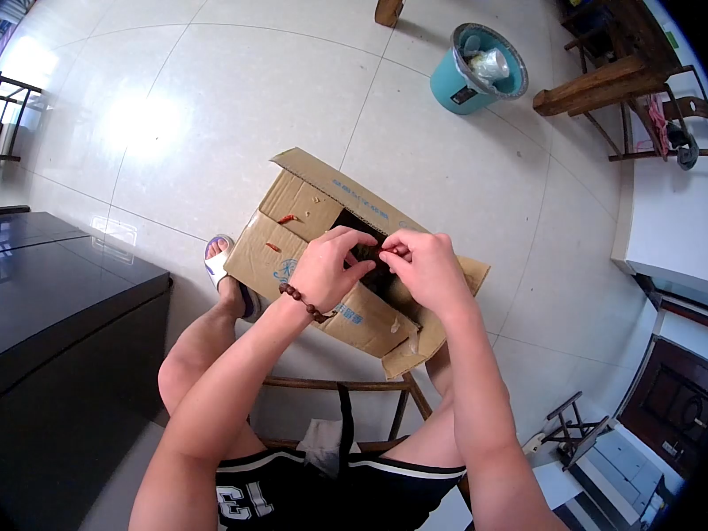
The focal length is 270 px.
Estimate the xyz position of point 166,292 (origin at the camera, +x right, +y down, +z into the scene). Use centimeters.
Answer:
(-60.4, 9.1, 72.8)

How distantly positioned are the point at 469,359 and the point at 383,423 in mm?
886

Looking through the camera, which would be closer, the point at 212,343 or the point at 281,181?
the point at 212,343

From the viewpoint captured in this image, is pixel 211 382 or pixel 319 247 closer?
pixel 211 382

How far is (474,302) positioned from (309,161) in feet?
1.121

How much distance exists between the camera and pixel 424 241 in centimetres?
31.1

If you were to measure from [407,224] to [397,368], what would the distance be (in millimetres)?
250

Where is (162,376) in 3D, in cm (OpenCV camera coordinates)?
(-25.9, 15.6, 28.2)

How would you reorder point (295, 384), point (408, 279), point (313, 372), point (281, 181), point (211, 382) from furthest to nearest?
point (313, 372) → point (295, 384) → point (281, 181) → point (408, 279) → point (211, 382)

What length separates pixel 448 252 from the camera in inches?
12.44

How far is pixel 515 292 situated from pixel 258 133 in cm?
106.3

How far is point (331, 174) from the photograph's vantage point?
441 mm

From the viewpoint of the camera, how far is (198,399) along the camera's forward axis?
242 millimetres

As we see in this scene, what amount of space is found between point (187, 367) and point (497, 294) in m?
0.970

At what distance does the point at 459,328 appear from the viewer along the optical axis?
0.300m

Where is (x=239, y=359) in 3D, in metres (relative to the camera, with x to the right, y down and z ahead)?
(-0.127, 0.106, 0.273)

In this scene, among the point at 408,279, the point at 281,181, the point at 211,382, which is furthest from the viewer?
the point at 281,181

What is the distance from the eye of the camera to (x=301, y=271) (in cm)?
33.2

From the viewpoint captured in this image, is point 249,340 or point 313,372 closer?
point 249,340

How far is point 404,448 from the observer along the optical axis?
0.410 m

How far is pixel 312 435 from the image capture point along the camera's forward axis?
1.513ft

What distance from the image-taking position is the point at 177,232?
29.41 inches

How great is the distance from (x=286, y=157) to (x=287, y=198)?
10.9 centimetres
